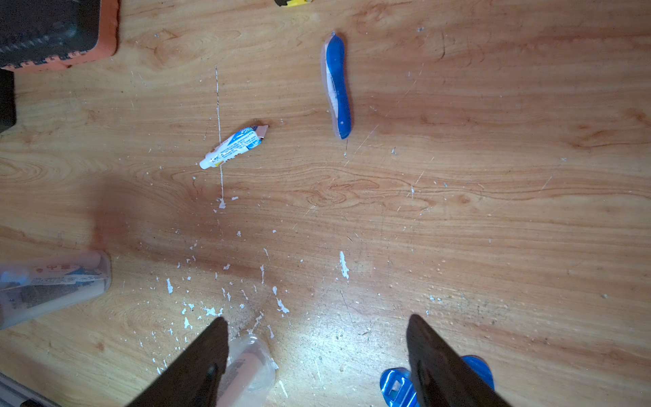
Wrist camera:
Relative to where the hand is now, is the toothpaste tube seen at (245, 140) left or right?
Left

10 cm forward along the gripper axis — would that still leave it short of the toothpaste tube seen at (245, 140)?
Yes

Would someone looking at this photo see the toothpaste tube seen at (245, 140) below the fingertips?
No

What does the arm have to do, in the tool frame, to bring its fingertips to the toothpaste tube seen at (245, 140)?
Left by 9.0 cm / up by 2.4 cm / forward by 20.9 cm

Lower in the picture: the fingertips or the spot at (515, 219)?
The fingertips

